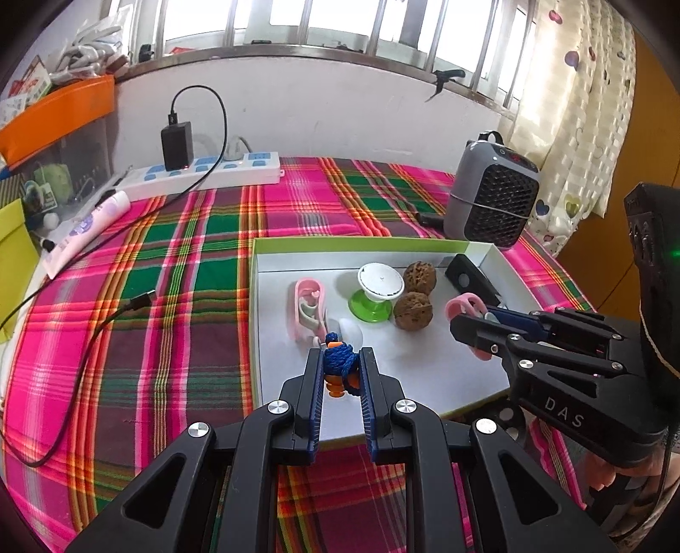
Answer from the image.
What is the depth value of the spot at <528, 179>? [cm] I'd say 22.1 centimetres.
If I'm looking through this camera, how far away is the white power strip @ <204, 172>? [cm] It's about 29.2 centimetres away.
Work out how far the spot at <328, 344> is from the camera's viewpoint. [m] Roughly 0.123 metres from the viewpoint.
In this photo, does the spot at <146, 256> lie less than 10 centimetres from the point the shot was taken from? No
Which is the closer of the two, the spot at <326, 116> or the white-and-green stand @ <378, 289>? That would be the white-and-green stand @ <378, 289>.
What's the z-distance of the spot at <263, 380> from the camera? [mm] 147 millimetres or so.
